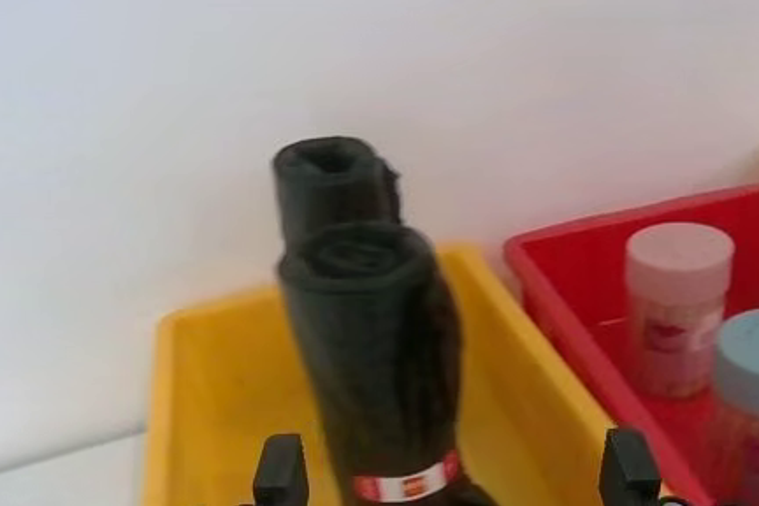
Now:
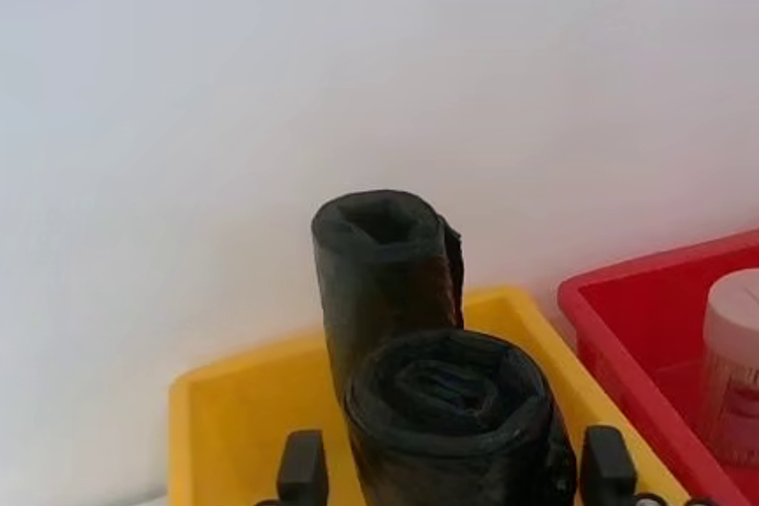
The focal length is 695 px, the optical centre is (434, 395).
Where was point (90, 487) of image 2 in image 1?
[80, 418]
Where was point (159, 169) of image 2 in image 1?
[145, 125]
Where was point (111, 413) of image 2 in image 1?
[101, 348]
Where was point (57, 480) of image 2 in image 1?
[50, 410]
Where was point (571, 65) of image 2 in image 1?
[511, 44]
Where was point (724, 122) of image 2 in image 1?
[654, 100]
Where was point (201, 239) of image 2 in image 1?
[182, 190]
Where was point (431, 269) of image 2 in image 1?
[367, 193]
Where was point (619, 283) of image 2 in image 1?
[557, 240]
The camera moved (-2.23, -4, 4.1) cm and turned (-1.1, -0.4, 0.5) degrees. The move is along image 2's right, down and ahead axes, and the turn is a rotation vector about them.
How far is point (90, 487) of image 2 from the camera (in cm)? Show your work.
Match in image 1: (80, 418)
Lens distortion: small
Corrected for the turn = (80, 418) rotated by (1.1, 0.4, -0.5) degrees = (86, 408)
Parallax in y = 408 - 487 = -79 px
Pixels from centre = 408 - 395 = 13 px
Depth = (focal length * move down - pixels from centre * move ahead) / parallax = (695 * (-4) - 13 * 4.1) / (-79) = (-2780 - 53.3) / (-79) = -2833.3 / (-79) = 35.9 cm
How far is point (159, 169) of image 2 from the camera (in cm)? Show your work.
Match in image 1: (145, 125)
Lens distortion: small
Corrected for the turn = (145, 125) rotated by (1.1, 0.4, -0.5) degrees = (146, 113)
Parallax in y = 113 - 169 = -56 px
Pixels from centre = 113 - 395 = -282 px
Depth = (focal length * move down - pixels from centre * move ahead) / parallax = (695 * (-4) - (-282) * 4.1) / (-56) = (-2780 - (-1156.2)) / (-56) = -1623.8 / (-56) = 29.0 cm
